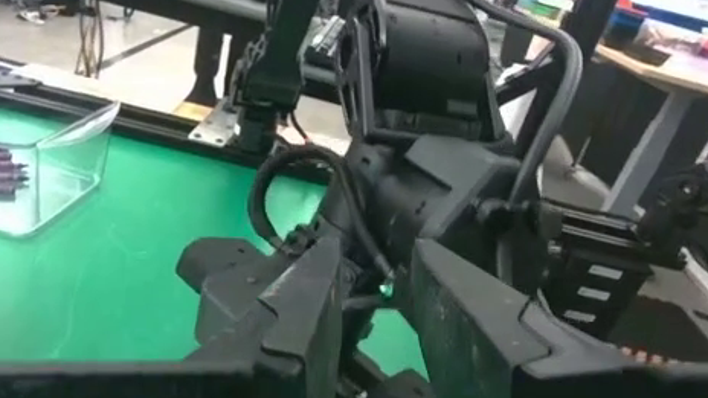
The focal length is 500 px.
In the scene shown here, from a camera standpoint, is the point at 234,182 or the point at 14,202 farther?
the point at 234,182

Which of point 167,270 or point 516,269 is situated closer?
point 516,269

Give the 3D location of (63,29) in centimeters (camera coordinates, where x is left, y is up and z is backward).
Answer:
(217.1, 126.3, -351.0)

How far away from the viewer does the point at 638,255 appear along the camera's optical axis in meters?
0.732

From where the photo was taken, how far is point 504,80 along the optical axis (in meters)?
0.636

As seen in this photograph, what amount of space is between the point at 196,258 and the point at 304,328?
0.853ft

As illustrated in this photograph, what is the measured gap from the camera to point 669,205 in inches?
28.73

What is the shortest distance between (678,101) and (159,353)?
232.8cm

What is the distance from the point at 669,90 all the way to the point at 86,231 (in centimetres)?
233.4

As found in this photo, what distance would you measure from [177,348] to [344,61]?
25.9 cm

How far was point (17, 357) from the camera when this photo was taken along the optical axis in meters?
0.338

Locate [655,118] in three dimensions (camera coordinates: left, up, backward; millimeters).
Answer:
(-1453, 394, -2417)

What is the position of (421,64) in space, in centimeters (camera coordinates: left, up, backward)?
(-3.3, 6.6, -24.1)

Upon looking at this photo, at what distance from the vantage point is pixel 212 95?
2850 millimetres

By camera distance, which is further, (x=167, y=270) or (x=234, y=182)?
(x=234, y=182)

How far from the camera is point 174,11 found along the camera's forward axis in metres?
0.922

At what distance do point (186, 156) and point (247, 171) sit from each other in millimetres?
83

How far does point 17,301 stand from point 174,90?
9.615 ft

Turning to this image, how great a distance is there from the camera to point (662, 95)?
2.362 metres

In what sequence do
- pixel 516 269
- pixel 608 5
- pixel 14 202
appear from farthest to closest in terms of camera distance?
pixel 608 5 → pixel 14 202 → pixel 516 269

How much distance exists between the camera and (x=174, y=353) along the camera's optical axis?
0.377m

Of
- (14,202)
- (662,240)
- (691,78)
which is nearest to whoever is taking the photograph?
(14,202)

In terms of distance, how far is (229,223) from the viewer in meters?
0.545
